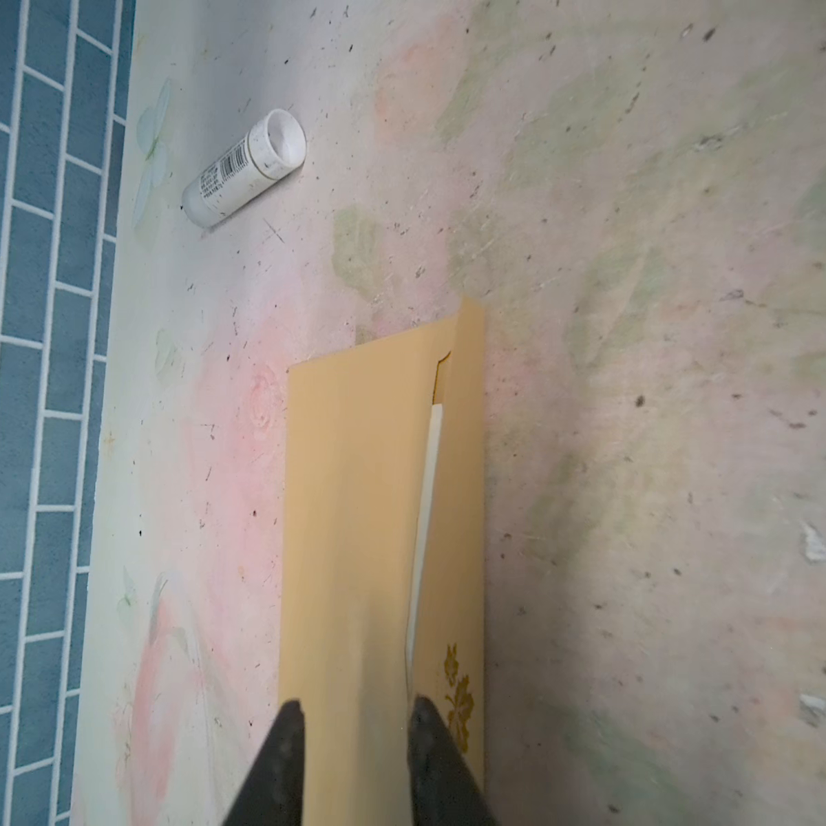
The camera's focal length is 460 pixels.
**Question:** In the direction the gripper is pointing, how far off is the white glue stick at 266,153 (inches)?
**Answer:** 8.3

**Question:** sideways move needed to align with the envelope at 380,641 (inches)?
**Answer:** right 0.5

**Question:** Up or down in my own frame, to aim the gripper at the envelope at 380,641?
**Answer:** down

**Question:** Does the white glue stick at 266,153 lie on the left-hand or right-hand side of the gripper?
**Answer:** left

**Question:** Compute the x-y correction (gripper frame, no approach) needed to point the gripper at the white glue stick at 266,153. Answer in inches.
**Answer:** left 1.6, up 4.3

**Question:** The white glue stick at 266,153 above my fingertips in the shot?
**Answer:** yes

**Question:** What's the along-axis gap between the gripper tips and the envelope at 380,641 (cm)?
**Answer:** 6.9

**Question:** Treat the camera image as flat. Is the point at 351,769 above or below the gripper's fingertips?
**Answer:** below

